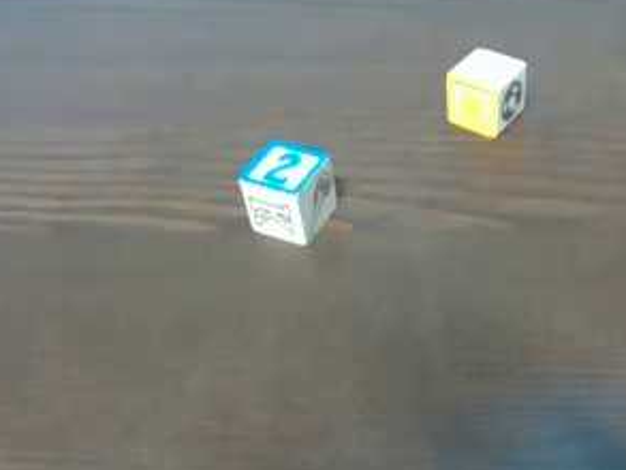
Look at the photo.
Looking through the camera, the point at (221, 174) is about 0.358 metres away.
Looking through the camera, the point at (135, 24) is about 0.482 metres away.
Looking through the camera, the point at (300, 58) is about 0.429 metres away.
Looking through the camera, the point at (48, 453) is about 0.257 metres away.
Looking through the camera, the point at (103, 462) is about 0.251 metres away.
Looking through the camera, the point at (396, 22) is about 0.450 metres away.
